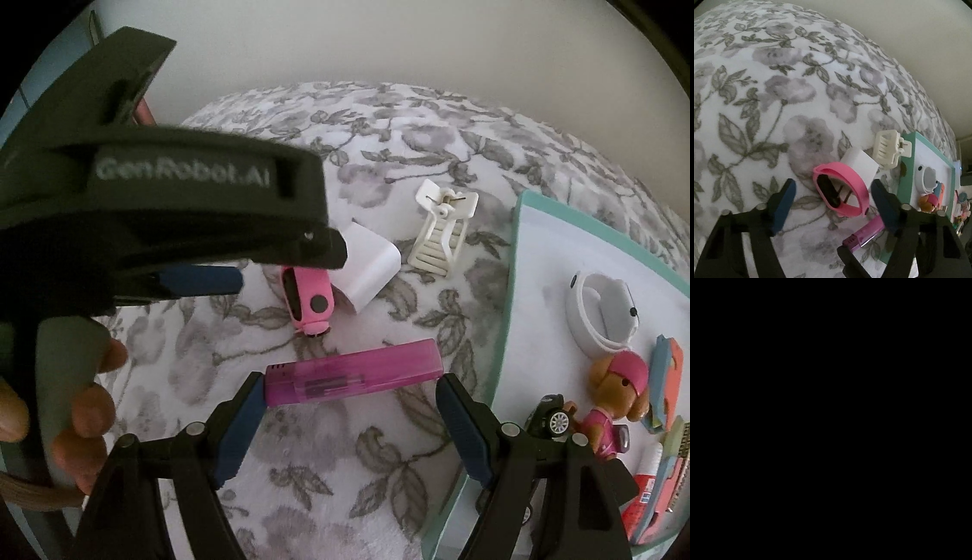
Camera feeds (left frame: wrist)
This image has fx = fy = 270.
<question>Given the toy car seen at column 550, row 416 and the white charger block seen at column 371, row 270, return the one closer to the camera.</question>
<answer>The toy car is closer.</answer>
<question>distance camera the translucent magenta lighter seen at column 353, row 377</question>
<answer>I'd say 112 mm.</answer>
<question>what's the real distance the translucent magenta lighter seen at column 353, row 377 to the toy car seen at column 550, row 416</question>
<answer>It's about 93 mm.</answer>
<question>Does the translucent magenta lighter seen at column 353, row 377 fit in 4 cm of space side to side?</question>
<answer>Yes.</answer>
